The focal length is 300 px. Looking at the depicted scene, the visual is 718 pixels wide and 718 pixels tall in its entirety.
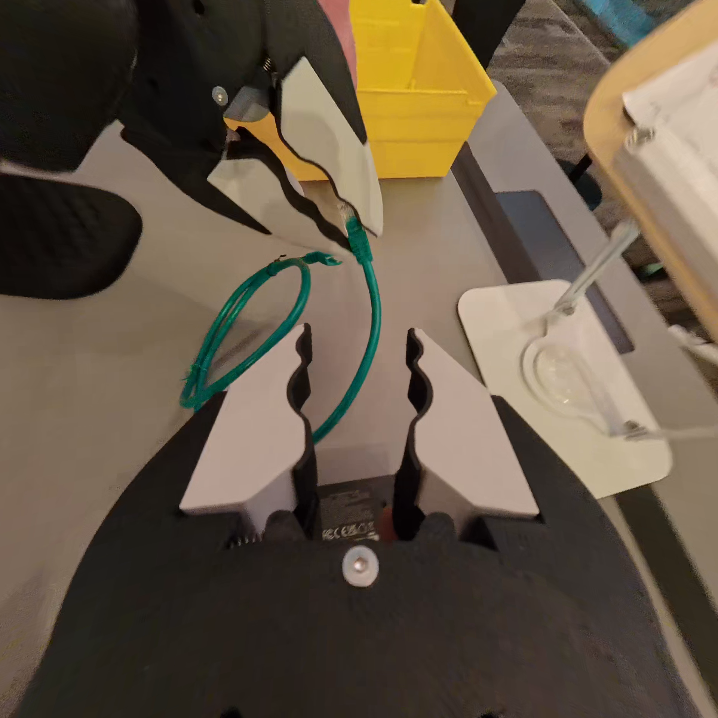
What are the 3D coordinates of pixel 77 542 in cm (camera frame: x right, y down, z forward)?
(-19.4, 12.6, 20.7)

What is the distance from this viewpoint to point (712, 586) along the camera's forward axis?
0.848 ft

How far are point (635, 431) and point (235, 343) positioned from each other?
37.3 centimetres

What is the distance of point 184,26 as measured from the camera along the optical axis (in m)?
0.103

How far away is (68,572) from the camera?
0.659 feet

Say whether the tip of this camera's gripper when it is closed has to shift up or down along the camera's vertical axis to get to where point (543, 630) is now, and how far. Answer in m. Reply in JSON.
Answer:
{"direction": "down", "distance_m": 0.054}

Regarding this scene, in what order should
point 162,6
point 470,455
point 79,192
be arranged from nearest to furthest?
point 470,455 < point 162,6 < point 79,192

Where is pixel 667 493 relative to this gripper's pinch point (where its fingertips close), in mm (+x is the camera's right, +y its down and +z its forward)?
(291, 142, 132)

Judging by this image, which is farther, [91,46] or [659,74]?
[659,74]

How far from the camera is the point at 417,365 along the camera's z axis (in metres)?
0.105

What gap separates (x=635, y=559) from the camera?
258 millimetres

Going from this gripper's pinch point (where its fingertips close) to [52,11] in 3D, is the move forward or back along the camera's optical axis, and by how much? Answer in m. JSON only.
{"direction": "back", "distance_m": 0.106}

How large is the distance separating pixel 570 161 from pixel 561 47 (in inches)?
60.52

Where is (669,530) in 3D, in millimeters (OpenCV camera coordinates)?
(280, 154, 272)

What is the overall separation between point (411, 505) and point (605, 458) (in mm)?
205

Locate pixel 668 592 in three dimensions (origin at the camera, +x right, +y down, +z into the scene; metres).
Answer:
(0.258, 0.195, 0.251)

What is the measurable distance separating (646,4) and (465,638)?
493.2 cm

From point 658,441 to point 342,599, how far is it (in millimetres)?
395

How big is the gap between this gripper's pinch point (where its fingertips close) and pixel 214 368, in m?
0.174

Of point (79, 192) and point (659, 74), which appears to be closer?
point (659, 74)

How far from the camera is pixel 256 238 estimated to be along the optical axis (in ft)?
1.079

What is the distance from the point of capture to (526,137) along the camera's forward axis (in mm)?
477

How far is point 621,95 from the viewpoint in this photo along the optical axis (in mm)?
199

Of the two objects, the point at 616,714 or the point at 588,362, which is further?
the point at 588,362

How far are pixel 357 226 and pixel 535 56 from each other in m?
3.147

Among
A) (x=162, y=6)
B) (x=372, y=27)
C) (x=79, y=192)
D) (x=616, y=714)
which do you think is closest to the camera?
(x=616, y=714)

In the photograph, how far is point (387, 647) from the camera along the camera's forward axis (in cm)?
4.1
